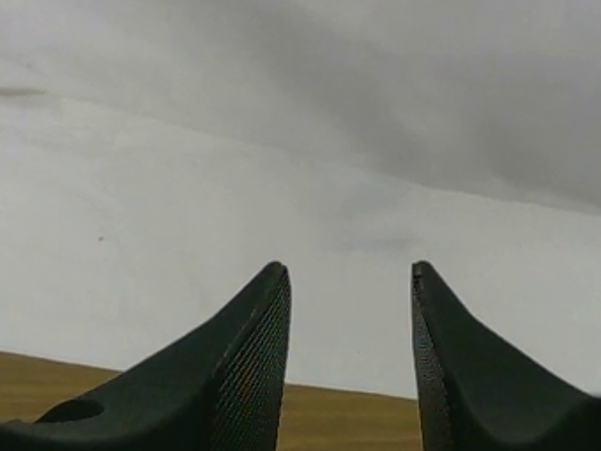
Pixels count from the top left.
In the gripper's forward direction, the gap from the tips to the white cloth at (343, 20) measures 61 millimetres.
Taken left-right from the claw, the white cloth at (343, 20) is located 1 millimetre left.
